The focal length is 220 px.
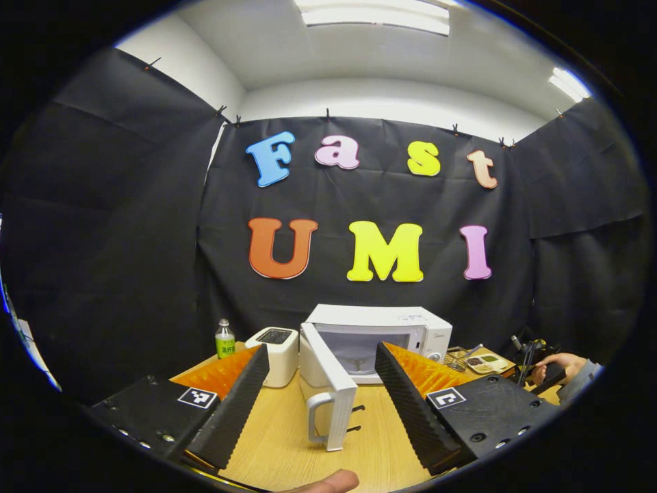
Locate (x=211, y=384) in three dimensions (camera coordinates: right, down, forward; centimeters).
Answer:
(-5.8, 7.7, 7.6)

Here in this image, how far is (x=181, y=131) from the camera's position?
0.698 meters

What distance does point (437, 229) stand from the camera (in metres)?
0.901

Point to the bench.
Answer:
(372, 451)

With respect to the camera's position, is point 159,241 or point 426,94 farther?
point 426,94

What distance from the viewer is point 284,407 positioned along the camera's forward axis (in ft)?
1.251

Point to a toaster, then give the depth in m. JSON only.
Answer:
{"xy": [273, 352], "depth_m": 0.467}

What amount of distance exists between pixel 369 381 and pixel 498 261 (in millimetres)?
865

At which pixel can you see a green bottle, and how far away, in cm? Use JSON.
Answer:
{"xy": [225, 339], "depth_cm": 51.2}

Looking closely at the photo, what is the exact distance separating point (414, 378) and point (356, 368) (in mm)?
536

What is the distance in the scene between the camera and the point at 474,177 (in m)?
0.921

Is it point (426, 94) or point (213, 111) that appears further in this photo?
point (426, 94)

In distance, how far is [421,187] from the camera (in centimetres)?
93.2

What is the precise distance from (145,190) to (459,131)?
1684mm

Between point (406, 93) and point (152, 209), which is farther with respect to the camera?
point (406, 93)

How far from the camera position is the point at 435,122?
1.038 meters

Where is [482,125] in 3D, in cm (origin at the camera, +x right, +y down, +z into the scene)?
(109.3, -98.0, 102.7)

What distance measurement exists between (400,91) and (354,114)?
1.865ft

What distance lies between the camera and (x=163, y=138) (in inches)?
24.38

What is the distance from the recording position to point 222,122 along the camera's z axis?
94.4cm

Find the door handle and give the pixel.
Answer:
(311, 420)
